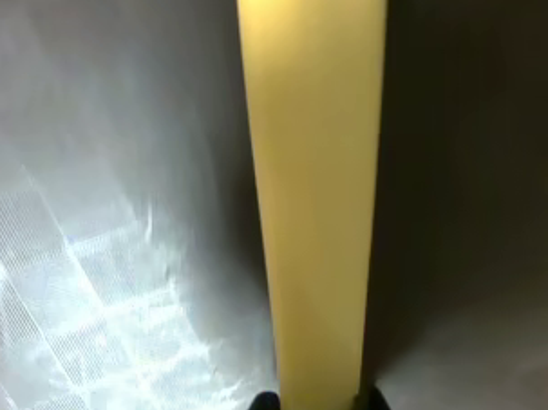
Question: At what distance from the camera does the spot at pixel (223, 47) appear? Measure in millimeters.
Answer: about 88 millimeters

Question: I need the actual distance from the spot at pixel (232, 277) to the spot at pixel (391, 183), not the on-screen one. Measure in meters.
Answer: about 0.031 meters

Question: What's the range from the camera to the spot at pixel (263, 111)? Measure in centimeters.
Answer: about 8.0 centimeters

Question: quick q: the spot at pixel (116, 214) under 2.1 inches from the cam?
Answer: no

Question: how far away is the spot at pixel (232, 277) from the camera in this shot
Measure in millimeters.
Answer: about 100 millimeters

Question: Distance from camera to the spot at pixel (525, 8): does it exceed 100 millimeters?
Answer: no

